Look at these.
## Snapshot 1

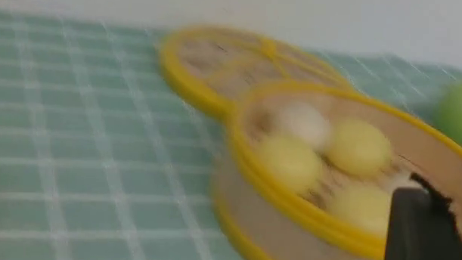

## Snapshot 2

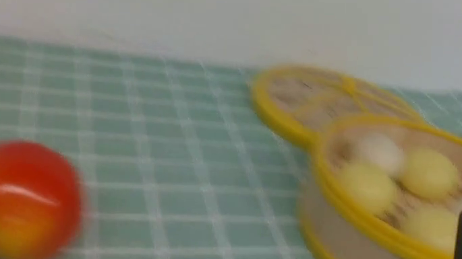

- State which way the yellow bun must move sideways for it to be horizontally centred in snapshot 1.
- Left
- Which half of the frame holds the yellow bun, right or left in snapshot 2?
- Right
